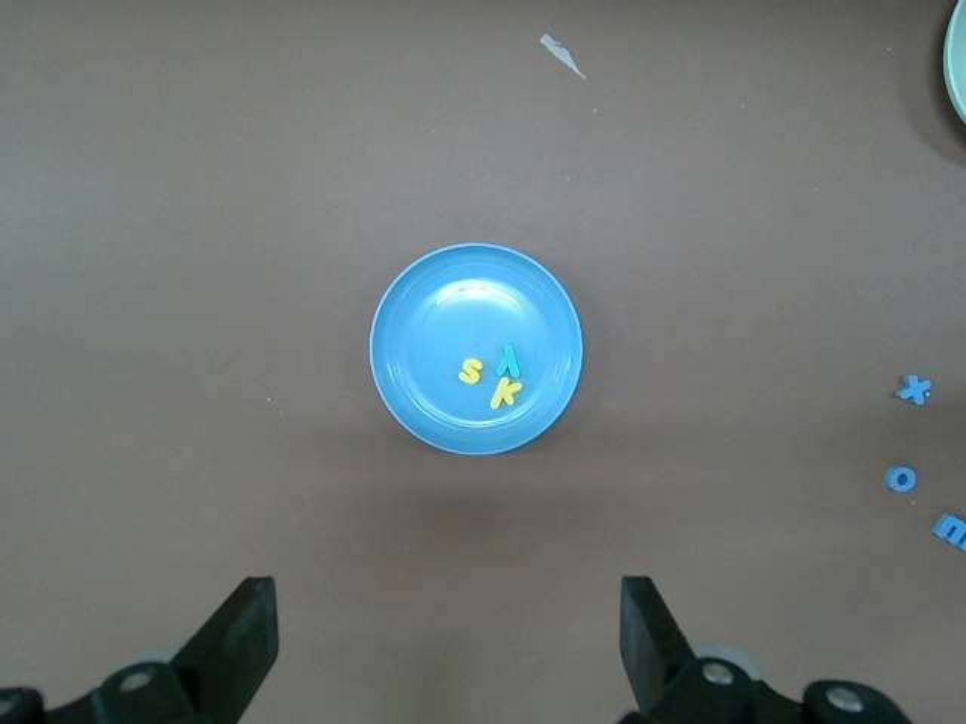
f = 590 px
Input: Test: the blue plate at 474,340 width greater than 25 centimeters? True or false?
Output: false
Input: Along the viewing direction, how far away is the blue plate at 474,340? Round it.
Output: Close to 56 centimeters.
